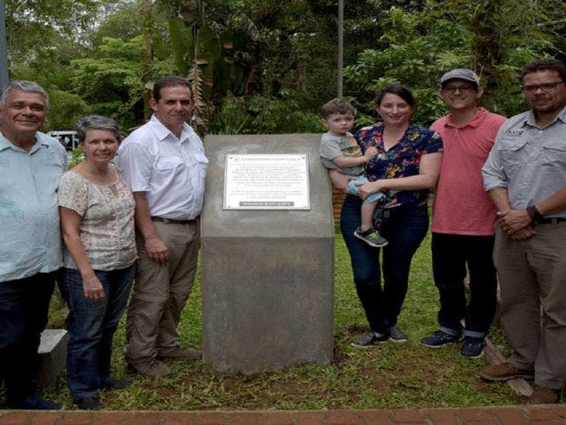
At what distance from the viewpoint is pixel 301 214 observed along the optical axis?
3.86 meters

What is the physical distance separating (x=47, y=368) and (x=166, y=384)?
0.69m

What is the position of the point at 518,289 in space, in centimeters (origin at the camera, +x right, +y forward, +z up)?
(129, 362, -42)

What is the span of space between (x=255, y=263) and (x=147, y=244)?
2.06 feet

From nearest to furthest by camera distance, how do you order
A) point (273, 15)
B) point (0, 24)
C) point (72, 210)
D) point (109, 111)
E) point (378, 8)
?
1. point (72, 210)
2. point (0, 24)
3. point (273, 15)
4. point (378, 8)
5. point (109, 111)

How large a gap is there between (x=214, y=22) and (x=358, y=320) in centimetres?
728

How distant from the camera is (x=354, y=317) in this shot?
5.07 metres

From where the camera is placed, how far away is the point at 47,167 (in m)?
3.24

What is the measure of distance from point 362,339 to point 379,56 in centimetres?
727

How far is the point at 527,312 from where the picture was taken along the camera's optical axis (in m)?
3.65

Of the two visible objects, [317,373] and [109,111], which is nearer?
[317,373]

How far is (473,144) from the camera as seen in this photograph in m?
3.84

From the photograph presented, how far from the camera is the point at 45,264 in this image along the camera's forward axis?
3.15 metres

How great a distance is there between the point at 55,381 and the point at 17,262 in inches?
41.2

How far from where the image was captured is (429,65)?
33.9ft

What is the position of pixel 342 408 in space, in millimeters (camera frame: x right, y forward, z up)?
(316, 3472, -1032)

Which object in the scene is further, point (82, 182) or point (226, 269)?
point (226, 269)

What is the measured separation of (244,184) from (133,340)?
3.72ft

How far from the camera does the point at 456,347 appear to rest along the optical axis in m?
4.30

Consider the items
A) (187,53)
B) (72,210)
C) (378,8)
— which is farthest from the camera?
(378,8)

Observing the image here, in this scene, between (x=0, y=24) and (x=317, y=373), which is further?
(x=0, y=24)

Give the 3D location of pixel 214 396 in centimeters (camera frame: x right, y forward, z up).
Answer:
(-38, 365, -102)

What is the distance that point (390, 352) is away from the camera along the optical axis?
4.20 metres
